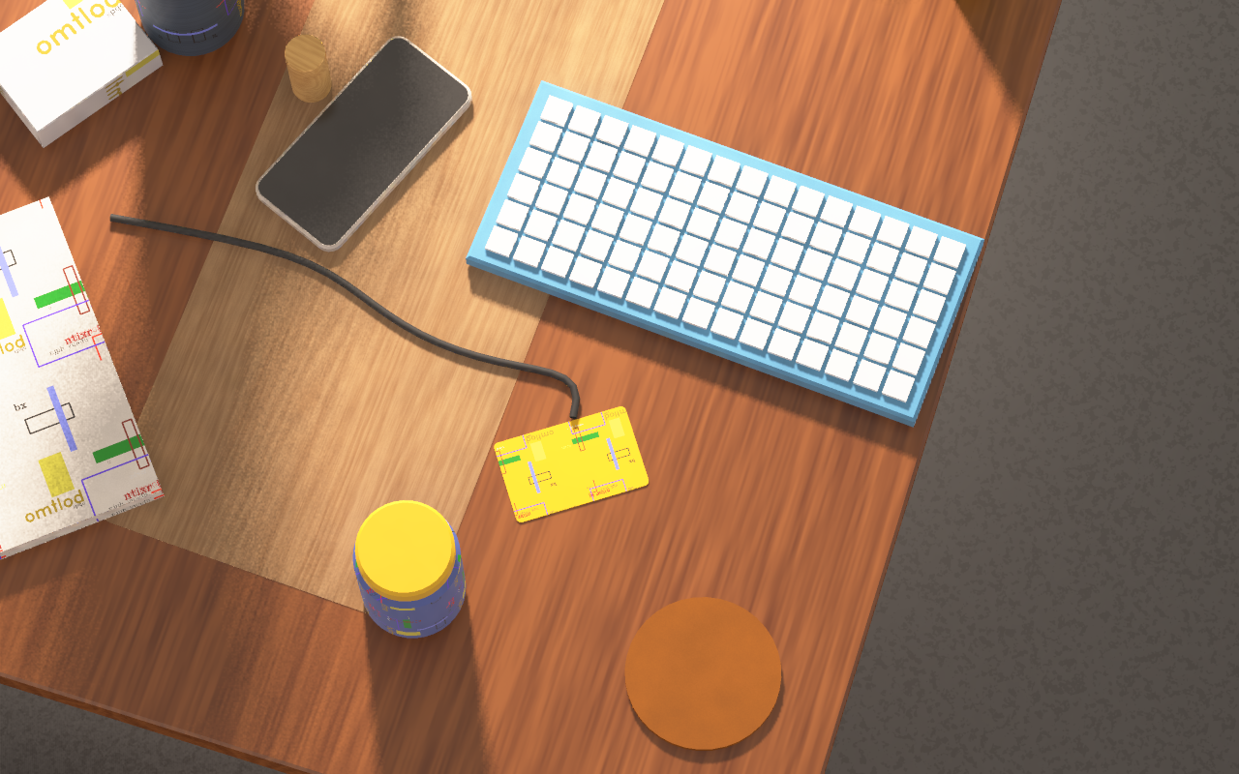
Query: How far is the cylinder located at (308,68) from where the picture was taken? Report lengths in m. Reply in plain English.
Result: Its depth is about 2.39 m.
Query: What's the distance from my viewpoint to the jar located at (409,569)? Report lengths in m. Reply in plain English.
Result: I'd estimate 2.25 m.
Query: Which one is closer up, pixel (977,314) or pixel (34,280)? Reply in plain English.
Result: The closer one is pixel (34,280).
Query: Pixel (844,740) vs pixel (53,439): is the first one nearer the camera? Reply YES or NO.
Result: NO.
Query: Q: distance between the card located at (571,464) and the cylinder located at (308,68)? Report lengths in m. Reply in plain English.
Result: Looks like 0.30 m.
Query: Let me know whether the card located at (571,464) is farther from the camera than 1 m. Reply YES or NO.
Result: YES.
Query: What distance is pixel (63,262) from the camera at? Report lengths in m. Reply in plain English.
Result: Roughly 2.40 m.
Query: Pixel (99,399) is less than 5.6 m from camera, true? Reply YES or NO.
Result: YES.
